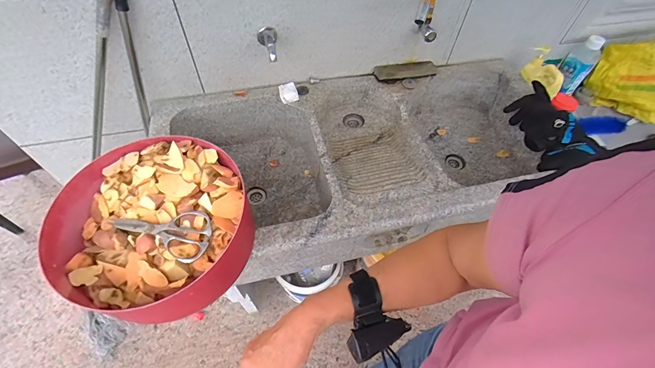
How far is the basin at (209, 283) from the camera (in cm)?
63.6
